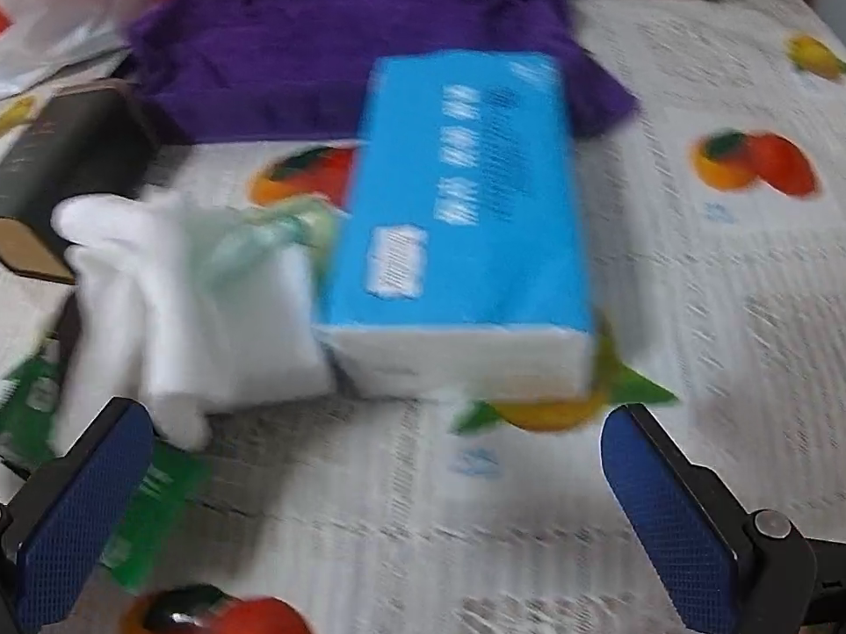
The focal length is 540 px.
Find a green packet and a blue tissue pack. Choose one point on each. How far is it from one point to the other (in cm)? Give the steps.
Green packet: at (15, 431), depth ≈ 19.3 cm
Blue tissue pack: at (459, 284), depth ≈ 16.9 cm
Difference in the image plane ≈ 20.0 cm
Depth difference = 19.3 − 16.9 = 2.4 cm
Total distance = √(difference in the image plane² + depth difference²) = √(20.0² + 2.4²) = 20.1 cm
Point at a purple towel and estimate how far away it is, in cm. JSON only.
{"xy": [249, 55], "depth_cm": 39.9}
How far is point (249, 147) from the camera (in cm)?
33.1
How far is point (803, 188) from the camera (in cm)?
22.7
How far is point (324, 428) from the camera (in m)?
0.205
